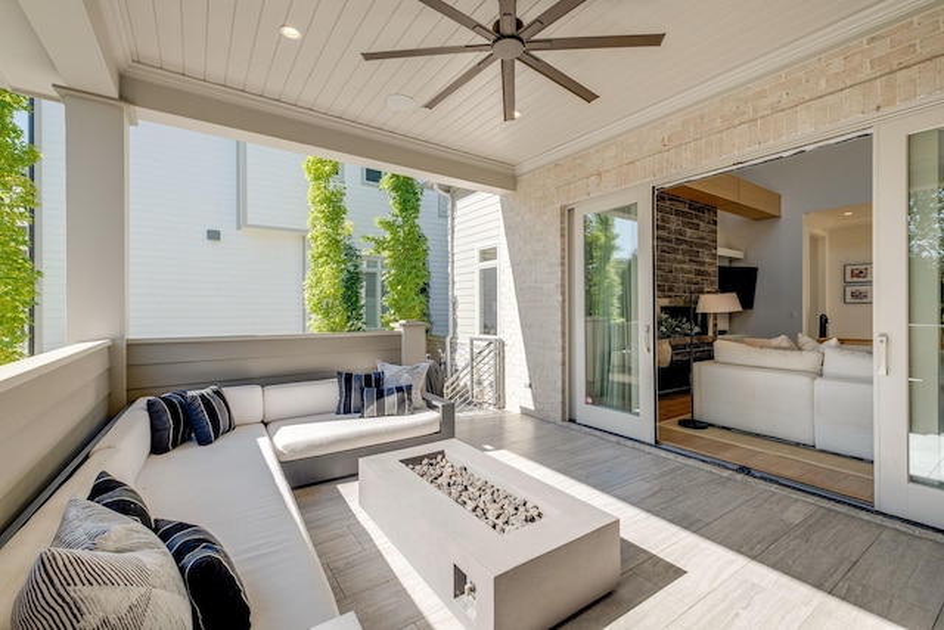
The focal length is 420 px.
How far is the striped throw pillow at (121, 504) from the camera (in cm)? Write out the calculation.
Endpoints: (87, 496), (154, 527)
True size ≈ 25.6 cm
Size in pixels = sqrt((154 - 87)^2 + (527 - 496)^2) = 74 px
Depth = focal length * true size / size in pixels = 420 * 25.6 / 74 = 145.3 cm
